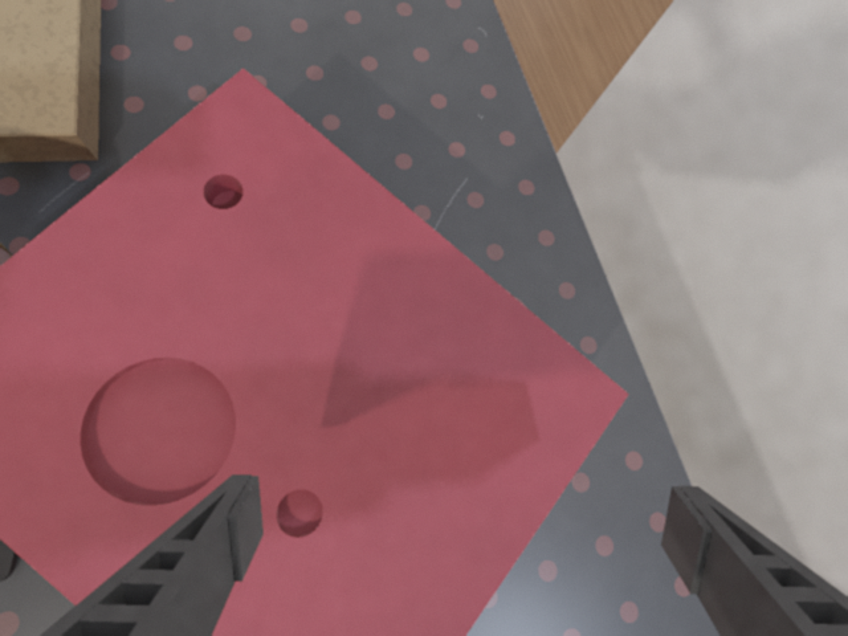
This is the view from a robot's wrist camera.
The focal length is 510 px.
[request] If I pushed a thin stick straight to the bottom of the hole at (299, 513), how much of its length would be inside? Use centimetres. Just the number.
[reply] 0.5
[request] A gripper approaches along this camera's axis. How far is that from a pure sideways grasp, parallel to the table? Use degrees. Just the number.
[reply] 74
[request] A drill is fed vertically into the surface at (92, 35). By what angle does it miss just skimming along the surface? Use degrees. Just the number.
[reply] 0
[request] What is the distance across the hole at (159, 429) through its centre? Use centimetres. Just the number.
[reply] 4.7
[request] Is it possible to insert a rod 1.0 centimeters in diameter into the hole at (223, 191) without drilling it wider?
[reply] yes
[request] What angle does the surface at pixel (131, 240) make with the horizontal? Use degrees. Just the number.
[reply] 0
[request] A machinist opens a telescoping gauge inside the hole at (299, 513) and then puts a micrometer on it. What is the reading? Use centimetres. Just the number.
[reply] 1.5
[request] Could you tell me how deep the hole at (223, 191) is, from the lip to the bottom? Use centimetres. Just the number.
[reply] 1.3
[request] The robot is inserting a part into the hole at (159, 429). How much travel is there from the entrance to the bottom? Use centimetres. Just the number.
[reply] 0.5
